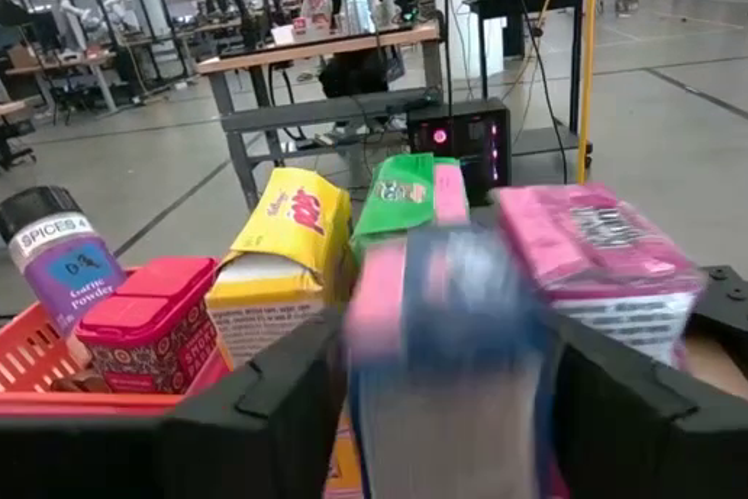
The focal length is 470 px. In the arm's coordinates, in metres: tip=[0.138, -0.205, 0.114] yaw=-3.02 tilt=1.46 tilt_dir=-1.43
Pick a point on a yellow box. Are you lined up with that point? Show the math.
Yellow box: pixel (283, 253)
Spot straight below the gripper: (431, 319)
Gap right in the image ≈ -0.041 m
Gap up in the image ≈ 0.035 m
Image right, in the arm's axes = (cos(yaw), sin(yaw)) = (cos(-3.02), sin(-3.02)) = (-0.993, -0.121)
Image up, in the arm's axes = (-sin(yaw), cos(yaw)) = (0.121, -0.993)
Move = gap right × image right + gap up × image up = -0.041 × (-0.993, -0.121) + 0.035 × (0.121, -0.993) = (0.045, -0.030) m
Goal = tip + move = (0.138, -0.205) + (0.045, -0.030) = (0.183, -0.235) m
Distance to move = √(0.045² + (-0.030)²) = 0.054 m
Lined up (within 0.02 m)? 0.054 ≥ 0.02, so no
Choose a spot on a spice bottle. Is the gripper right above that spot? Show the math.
Spice bottle: pixel (55, 261)
Spot straight below the gripper: (431, 319)
Gap right in the image ≈ -0.207 m
Gap up in the image ≈ 0.139 m
Image right, in the arm's axes = (cos(yaw), sin(yaw)) = (cos(-3.02), sin(-3.02)) = (-0.993, -0.121)
Image up, in the arm's axes = (-sin(yaw), cos(yaw)) = (0.121, -0.993)
Move = gap right × image right + gap up × image up = -0.207 × (-0.993, -0.121) + 0.139 × (0.121, -0.993) = (0.222, -0.113) m
Goal = tip + move = (0.138, -0.205) + (0.222, -0.113) = (0.360, -0.318) m
Distance to move = √(0.222² + (-0.113)²) = 0.249 m
Lined up (within 0.02 m)? 0.249 ≥ 0.02, so no
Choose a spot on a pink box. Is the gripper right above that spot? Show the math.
Pink box: pixel (595, 260)
Spot straight below the gripper: (431, 319)
Gap right in the image ≈ 0.047 m
Gap up in the image ≈ 0.024 m
Image right, in the arm's axes = (cos(yaw), sin(yaw)) = (cos(-3.02), sin(-3.02)) = (-0.993, -0.121)
Image up, in the arm's axes = (-sin(yaw), cos(yaw)) = (0.121, -0.993)
Move = gap right × image right + gap up × image up = 0.047 × (-0.993, -0.121) + 0.024 × (0.121, -0.993) = (-0.044, -0.030) m
Goal = tip + move = (0.138, -0.205) + (-0.044, -0.030) = (0.094, -0.235) m
Distance to move = √((-0.044)² + (-0.030)²) = 0.053 m
Lined up (within 0.02 m)? 0.053 ≥ 0.02, so no
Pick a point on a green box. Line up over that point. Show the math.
Green box: pixel (406, 195)
Spot straight below the gripper: (431, 319)
Gap right in the image ≈ -0.003 m
Gap up in the image ≈ 0.083 m
Image right, in the arm's axes = (cos(yaw), sin(yaw)) = (cos(-3.02), sin(-3.02)) = (-0.993, -0.121)
Image up, in the arm's axes = (-sin(yaw), cos(yaw)) = (0.121, -0.993)
Move = gap right × image right + gap up × image up = -0.003 × (-0.993, -0.121) + 0.083 × (0.121, -0.993) = (0.013, -0.082) m
Goal = tip + move = (0.138, -0.205) + (0.013, -0.082) = (0.151, -0.287) m
Distance to move = √(0.013² + (-0.082)²) = 0.083 m
Already lined up (within 0.02 m)? 0.083 ≥ 0.02, so no
